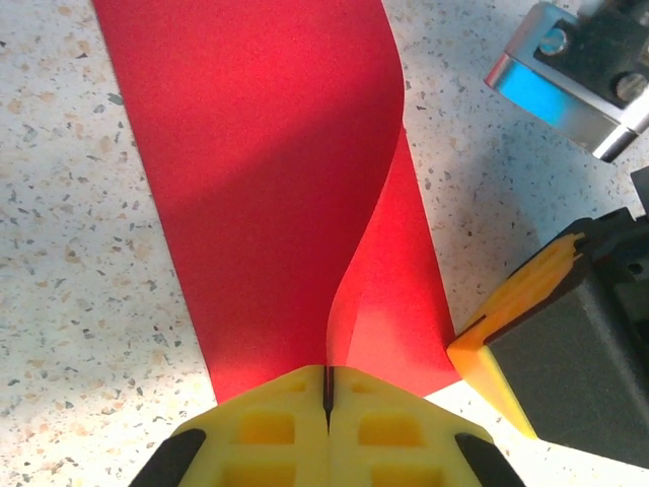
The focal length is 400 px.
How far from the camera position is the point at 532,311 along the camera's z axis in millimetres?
112

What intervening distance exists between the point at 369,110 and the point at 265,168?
0.05 m

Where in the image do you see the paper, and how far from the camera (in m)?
(264, 183), 0.139 m

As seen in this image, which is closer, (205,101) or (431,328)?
(205,101)

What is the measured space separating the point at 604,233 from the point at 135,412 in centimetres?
15.6

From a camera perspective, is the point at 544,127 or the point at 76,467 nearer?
the point at 76,467

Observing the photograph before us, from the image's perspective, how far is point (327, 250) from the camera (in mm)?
146

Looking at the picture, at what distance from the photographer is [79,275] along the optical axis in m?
0.12

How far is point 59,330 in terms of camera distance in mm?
123

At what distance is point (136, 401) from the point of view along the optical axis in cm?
12.9

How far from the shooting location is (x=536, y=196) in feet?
0.56

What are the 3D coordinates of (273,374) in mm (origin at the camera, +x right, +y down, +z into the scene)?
(-18, 47, 142)

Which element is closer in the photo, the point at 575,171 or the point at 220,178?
the point at 220,178

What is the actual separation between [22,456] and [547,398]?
16.1 cm

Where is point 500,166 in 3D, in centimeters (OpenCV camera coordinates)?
(7.5, -3.2, 16.7)

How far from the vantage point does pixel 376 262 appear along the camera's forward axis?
152 millimetres

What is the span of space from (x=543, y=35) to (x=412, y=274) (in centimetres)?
9.0

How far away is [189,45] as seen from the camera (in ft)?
0.43
